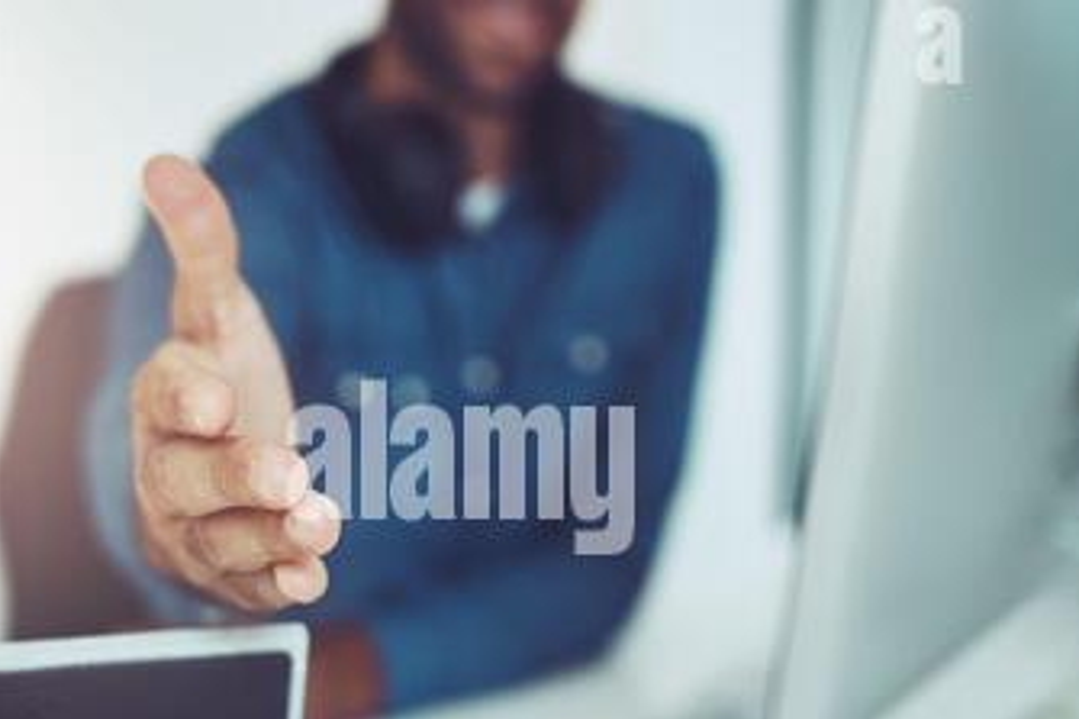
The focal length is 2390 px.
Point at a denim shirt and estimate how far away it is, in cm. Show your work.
Pixel: (449, 359)
Edge pixels: (88, 443), (700, 340)
Size in the image = sqrt((700 - 88)^2 + (443 - 340)^2) = 621 px
Actual size: about 46.0 cm
Depth = focal length * actual size / size in the image = 2390 * 46.0 / 621 = 177.0 cm
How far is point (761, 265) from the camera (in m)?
2.145
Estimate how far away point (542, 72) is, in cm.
181.9
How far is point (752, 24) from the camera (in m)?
2.116
